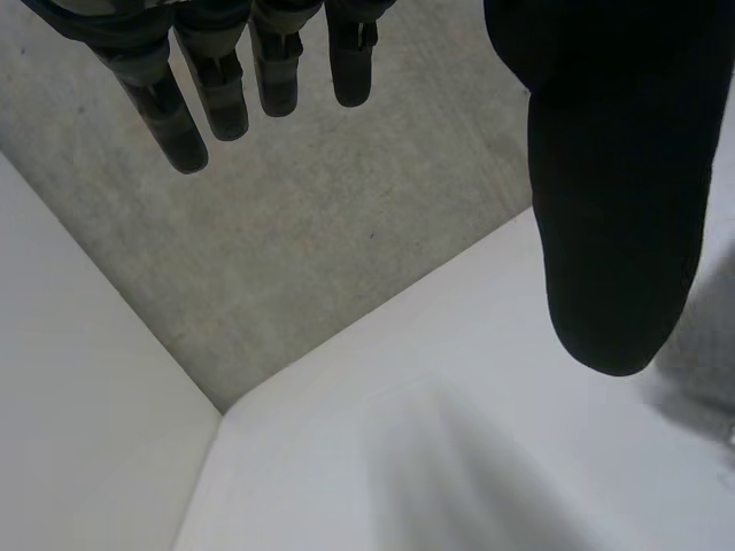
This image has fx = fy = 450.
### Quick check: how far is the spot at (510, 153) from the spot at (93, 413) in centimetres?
64.5 cm

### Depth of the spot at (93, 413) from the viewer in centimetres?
47.2 cm

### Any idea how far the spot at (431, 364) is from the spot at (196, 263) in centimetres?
39.6 cm

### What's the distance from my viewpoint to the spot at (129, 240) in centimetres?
65.4 cm

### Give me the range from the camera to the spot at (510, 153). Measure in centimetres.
68.7 cm

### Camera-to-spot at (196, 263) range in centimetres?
67.3 cm

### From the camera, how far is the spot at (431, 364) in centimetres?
47.4 cm

